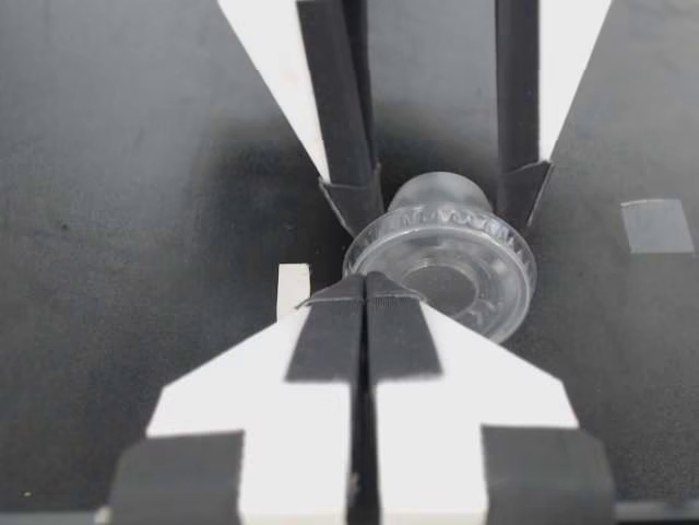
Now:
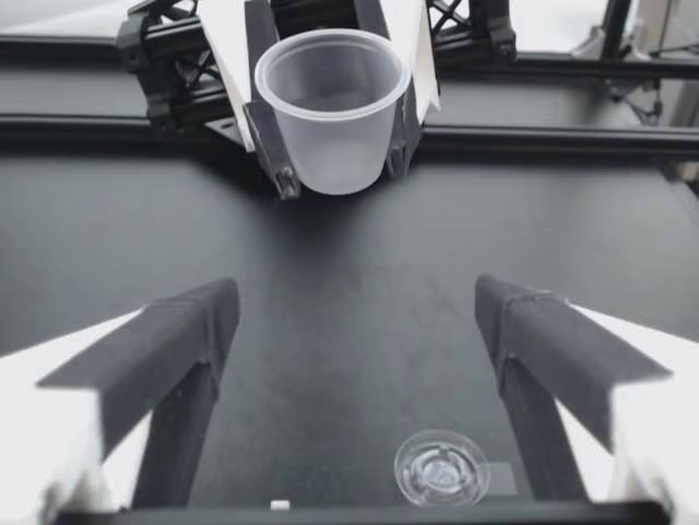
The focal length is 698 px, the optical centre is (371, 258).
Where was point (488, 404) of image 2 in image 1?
[641, 99]
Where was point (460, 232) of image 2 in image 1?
out of view
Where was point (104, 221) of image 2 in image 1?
out of view
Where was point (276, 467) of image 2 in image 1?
[284, 205]
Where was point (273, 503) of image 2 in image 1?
[280, 267]
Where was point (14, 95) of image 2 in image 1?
out of view
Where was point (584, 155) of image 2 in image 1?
out of view
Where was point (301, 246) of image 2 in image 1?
out of view
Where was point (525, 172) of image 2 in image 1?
out of view
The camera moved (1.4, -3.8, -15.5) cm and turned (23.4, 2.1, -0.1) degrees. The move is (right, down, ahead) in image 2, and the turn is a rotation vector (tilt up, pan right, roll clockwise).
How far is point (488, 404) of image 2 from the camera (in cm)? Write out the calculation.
Match in image 1: (641, 99)
Lens distortion: small
With the camera's turn undone = (641, 99) rotated by (-23.4, -2.1, 0.1) degrees = (610, 389)
Shift in x = 610 − 488 = 122 px
Pixels from centre = 610 − 371 = 239 px
Depth = (focal length × move right − pixels from centre × move ahead) / shift = (698 × 1.4 − 239 × (-15.5)) / 122 = (977.2 − (-3704.5)) / 122 = 4681.7 / 122 = 38.4 cm
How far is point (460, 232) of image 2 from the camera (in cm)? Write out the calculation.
Match in image 1: out of view, so can't triangulate
Depth ≈ 50.5 cm
